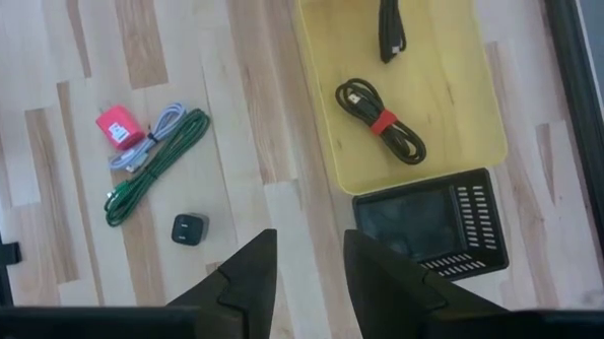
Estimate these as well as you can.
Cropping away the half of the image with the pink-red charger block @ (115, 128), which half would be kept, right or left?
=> Right
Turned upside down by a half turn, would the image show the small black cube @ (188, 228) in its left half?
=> No
